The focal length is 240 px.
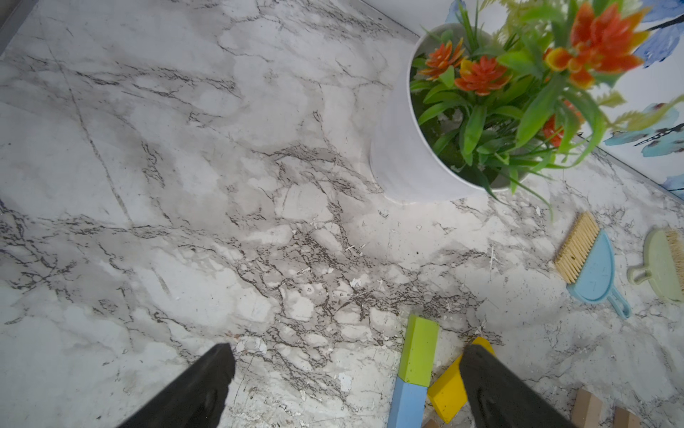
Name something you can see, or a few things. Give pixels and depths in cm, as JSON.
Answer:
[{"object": "white plant pot", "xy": [400, 159], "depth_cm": 19.9}]

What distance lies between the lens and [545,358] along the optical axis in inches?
12.55

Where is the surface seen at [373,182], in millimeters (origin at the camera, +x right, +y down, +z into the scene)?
(33, -38, 279)

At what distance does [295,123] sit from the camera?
261mm

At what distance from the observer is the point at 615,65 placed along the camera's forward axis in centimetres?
9.3

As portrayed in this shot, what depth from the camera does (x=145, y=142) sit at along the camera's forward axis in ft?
0.71

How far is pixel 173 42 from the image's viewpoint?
236 millimetres

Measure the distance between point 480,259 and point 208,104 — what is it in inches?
13.94

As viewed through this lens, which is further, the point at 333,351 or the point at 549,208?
the point at 549,208

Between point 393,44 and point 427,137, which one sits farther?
point 393,44

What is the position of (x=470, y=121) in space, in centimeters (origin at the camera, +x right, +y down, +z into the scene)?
(7.5, -5.4, 14.3)

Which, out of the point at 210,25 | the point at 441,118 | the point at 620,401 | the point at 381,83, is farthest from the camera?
the point at 620,401

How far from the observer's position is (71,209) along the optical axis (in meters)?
0.19

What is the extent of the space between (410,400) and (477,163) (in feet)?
0.73

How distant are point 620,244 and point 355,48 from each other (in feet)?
1.70

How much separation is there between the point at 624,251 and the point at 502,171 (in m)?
0.43

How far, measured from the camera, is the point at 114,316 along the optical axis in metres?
0.19

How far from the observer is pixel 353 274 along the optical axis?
25.6cm
